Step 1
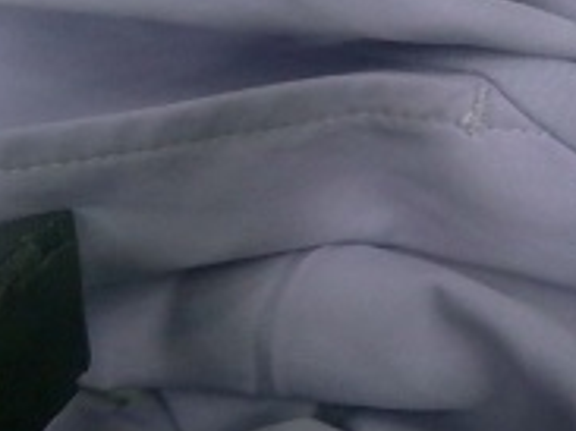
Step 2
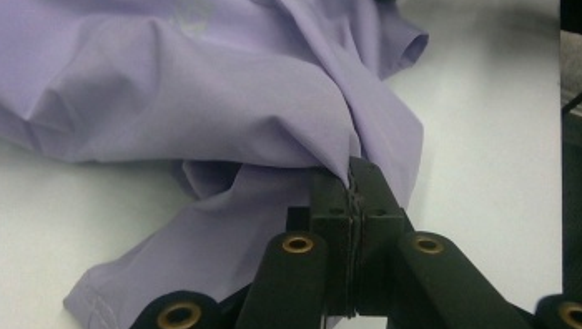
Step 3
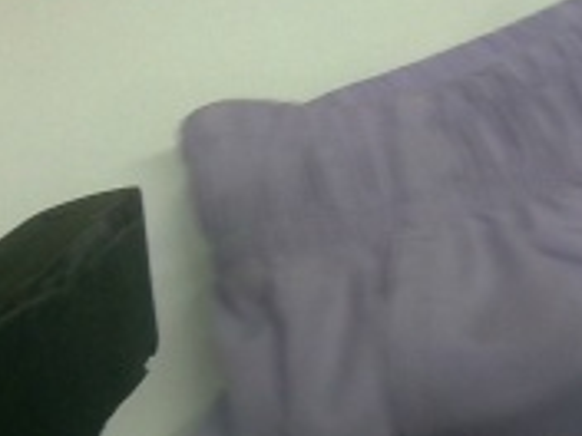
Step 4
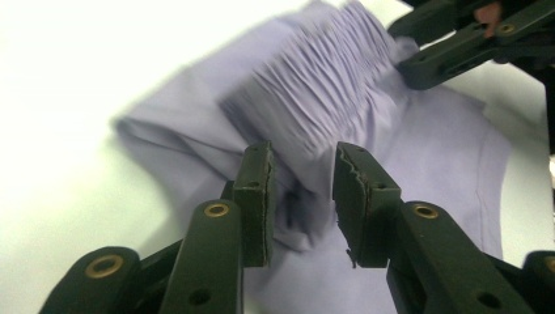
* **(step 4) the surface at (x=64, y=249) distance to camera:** 116mm
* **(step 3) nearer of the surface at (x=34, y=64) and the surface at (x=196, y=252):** The surface at (x=196, y=252)
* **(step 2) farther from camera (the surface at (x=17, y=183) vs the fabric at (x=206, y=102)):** The surface at (x=17, y=183)
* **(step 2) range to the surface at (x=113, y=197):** 185mm
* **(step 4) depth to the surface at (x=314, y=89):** 128mm
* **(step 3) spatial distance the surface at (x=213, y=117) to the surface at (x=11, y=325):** 111mm
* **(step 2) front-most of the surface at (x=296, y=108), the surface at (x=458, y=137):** The surface at (x=296, y=108)
